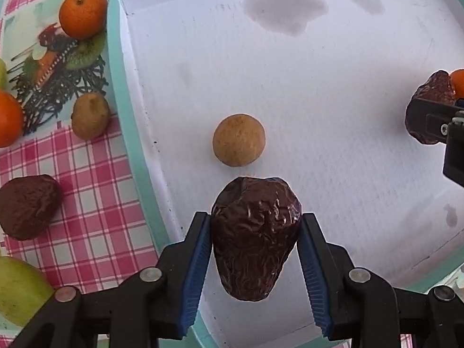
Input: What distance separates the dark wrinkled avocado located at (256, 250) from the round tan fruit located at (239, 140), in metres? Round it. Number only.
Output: 0.05
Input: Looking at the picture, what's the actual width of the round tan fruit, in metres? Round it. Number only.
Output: 0.03
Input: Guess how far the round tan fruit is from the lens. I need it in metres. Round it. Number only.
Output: 0.14
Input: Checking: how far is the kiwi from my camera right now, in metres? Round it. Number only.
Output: 0.14
